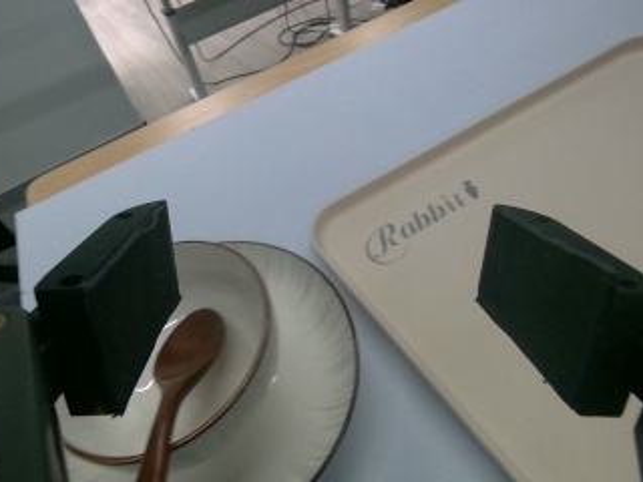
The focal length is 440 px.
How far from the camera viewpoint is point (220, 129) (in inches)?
17.91

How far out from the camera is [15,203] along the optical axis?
1.63 m

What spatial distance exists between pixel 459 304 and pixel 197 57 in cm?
238.4

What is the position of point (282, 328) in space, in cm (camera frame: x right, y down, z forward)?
(-2.4, 5.4, 26.6)

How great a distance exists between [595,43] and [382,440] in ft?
1.44

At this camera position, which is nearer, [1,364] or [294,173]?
[1,364]

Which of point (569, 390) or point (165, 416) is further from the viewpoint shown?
point (165, 416)

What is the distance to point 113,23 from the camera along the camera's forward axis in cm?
297.4

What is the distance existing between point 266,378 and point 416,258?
14.3 centimetres

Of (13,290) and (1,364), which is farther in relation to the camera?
(13,290)

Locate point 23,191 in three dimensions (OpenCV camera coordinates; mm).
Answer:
(-1162, -192, 1619)

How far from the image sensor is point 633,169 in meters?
0.31

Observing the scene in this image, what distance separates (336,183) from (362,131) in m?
0.07

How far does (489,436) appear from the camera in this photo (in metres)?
0.21

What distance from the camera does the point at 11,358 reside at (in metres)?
0.06

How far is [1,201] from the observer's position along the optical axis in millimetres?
1591

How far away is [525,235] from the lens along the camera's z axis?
0.306 ft

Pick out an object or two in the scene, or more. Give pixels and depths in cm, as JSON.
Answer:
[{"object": "bowl", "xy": [205, 292], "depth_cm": 24.6}, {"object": "tray", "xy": [597, 191], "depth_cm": 30.3}]
